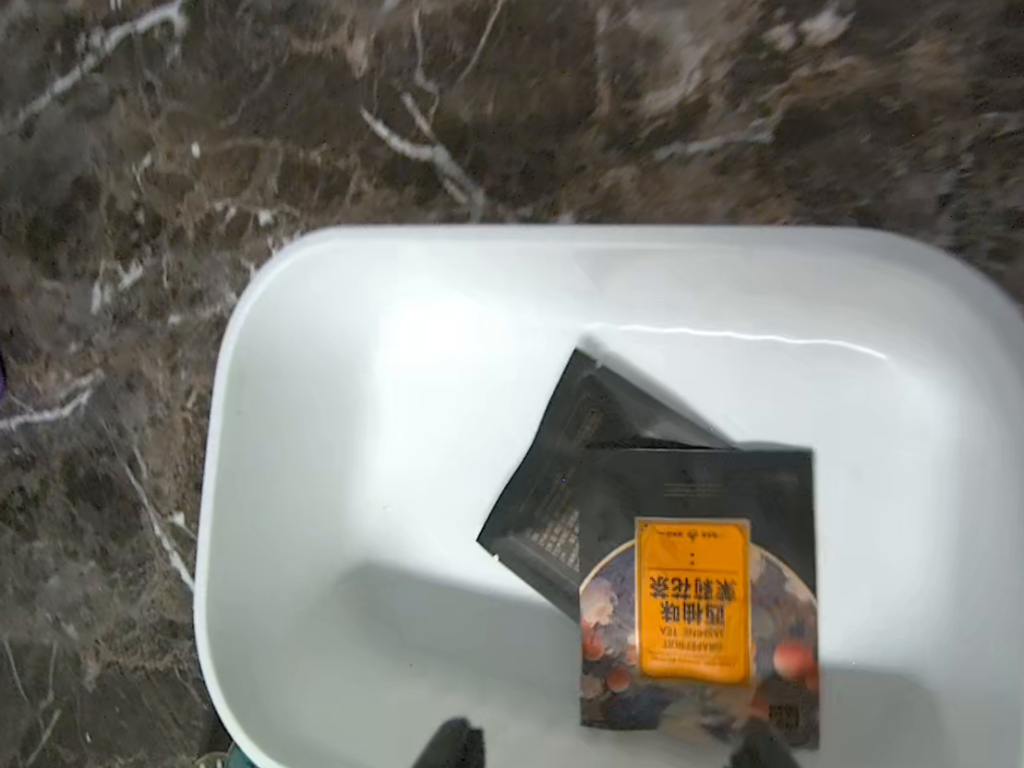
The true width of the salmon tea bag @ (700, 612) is eight centimetres.
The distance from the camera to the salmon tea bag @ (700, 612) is twenty centimetres.
